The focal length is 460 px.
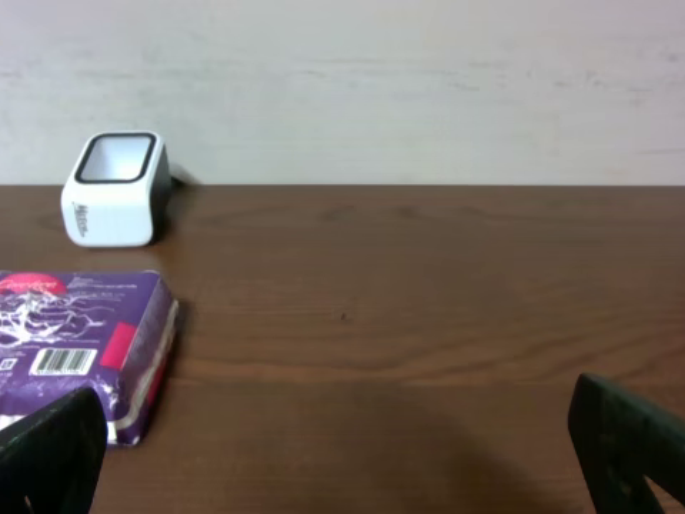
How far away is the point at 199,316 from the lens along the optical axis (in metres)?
0.377

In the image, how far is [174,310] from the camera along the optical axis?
34.9 cm

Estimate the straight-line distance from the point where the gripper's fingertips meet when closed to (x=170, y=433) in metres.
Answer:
0.225

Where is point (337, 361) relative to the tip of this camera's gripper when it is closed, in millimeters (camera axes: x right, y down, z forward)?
(0, 41, 241)

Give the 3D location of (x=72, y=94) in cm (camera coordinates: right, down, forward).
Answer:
(-32.0, -19.2, 53.2)

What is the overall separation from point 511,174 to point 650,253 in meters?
0.184

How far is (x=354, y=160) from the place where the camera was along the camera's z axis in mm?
581

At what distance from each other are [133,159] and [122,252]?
9.8 centimetres

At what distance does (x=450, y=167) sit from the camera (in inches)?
23.12

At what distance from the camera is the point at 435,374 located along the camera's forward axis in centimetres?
32.7

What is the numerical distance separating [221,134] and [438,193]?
278 millimetres

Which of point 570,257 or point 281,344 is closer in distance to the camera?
point 281,344

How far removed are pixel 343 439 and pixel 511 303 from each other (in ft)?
0.650

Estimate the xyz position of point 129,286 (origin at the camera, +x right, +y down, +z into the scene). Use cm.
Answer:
(-14.8, 2.0, 31.5)

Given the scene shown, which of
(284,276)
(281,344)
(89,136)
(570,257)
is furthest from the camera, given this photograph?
(89,136)

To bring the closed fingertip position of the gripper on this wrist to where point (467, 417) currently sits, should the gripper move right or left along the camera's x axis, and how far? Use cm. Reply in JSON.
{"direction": "right", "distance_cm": 8.3}

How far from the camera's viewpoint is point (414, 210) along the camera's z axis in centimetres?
54.1

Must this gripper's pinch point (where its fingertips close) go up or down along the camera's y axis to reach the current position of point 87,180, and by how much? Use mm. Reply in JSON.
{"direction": "up", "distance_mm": 109}

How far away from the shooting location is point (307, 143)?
0.567 meters

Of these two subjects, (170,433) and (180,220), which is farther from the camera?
(180,220)

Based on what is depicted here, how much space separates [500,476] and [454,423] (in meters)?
0.040

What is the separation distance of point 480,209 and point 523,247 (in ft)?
0.288

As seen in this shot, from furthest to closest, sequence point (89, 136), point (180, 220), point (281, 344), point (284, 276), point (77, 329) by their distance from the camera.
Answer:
point (89, 136) → point (180, 220) → point (284, 276) → point (281, 344) → point (77, 329)

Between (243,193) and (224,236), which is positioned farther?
(243,193)

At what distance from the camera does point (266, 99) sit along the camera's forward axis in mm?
538

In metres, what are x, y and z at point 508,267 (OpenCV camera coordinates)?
(0.158, 0.010, 0.445)

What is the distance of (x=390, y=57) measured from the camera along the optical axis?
1.698ft
